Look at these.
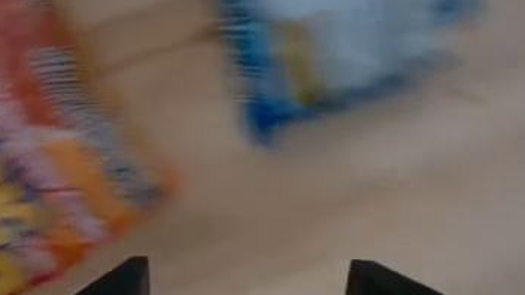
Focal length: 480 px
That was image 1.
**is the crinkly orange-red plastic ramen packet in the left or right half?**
left

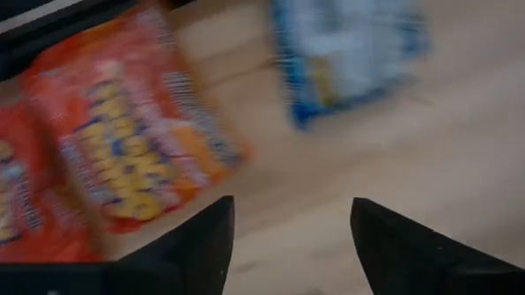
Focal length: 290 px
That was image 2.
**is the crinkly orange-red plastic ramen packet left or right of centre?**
left

